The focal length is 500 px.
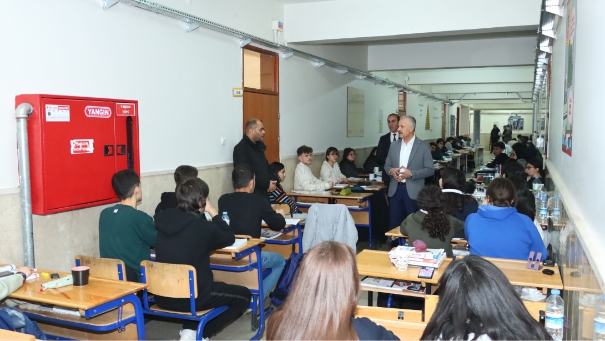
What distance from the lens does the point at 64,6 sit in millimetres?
3814

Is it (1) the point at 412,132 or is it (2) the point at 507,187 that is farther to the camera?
(1) the point at 412,132

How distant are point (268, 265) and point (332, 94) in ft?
18.2

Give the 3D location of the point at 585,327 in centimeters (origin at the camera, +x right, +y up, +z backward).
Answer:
(115, -64, -204)

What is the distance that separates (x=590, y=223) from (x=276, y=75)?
5.35 metres

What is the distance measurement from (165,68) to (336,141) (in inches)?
197

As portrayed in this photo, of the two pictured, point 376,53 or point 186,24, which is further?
point 376,53

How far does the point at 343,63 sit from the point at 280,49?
97.9 inches

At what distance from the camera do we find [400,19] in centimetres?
661

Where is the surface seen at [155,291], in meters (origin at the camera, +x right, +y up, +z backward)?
(-0.95, -0.78, -3.22)

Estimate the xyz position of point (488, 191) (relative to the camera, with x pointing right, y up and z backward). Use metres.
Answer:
(1.25, -0.14, -3.35)

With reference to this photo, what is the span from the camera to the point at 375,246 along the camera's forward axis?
6652 mm

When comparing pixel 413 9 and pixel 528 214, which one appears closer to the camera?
pixel 528 214

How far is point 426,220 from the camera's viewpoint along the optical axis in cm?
357

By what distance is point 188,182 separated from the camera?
342 centimetres

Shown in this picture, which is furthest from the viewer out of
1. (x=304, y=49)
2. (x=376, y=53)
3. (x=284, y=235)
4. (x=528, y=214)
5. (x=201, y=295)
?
(x=376, y=53)

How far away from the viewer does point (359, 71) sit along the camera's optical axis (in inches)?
387

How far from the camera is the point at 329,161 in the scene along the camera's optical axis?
7.96 meters

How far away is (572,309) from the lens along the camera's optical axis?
2.55m

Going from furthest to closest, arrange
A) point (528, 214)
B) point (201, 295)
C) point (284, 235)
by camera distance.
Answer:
point (284, 235), point (528, 214), point (201, 295)

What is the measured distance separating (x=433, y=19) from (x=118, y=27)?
13.0 feet

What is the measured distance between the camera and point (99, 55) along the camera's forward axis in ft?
13.7

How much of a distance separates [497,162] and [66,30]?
27.3ft
